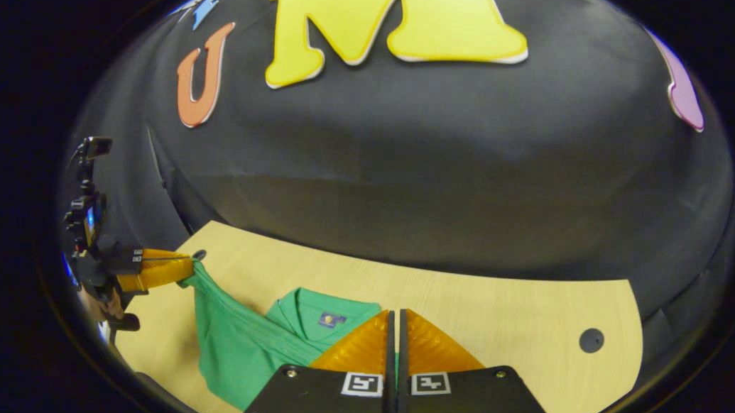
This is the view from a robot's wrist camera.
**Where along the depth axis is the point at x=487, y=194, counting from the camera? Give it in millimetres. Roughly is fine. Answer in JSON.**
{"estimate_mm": 248}

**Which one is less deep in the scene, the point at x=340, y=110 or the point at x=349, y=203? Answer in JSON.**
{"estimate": "point at x=340, y=110"}

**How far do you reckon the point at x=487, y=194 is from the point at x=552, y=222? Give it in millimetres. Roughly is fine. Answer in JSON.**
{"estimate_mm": 107}

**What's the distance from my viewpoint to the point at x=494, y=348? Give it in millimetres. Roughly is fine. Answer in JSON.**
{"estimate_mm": 207}

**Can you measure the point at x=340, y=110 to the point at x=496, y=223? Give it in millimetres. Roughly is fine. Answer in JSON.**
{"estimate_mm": 265}

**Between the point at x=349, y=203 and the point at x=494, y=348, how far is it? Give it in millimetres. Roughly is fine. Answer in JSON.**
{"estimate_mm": 318}

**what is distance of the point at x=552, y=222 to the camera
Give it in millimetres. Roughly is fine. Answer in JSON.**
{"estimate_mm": 227}

